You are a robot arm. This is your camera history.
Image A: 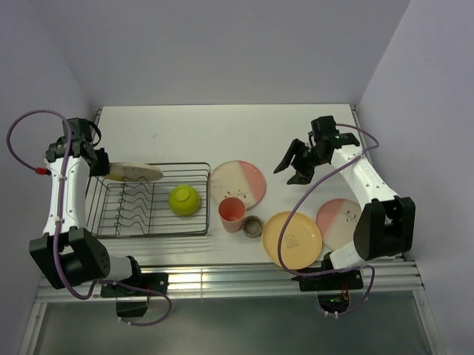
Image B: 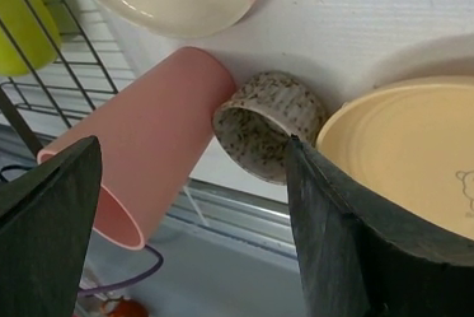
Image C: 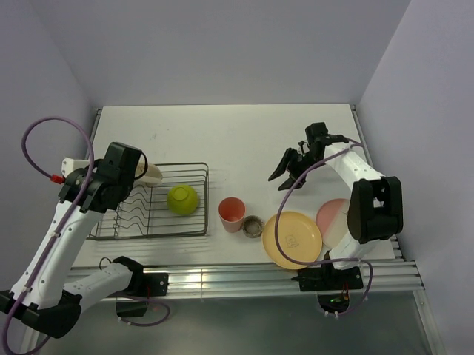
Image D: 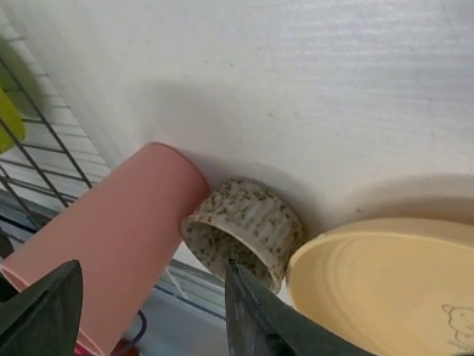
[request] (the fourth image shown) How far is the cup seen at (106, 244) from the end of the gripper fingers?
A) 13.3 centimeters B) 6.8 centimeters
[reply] A)
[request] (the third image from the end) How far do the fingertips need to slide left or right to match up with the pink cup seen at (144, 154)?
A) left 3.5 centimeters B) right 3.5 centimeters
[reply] A)
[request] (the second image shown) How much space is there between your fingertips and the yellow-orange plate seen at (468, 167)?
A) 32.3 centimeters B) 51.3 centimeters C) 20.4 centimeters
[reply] C)
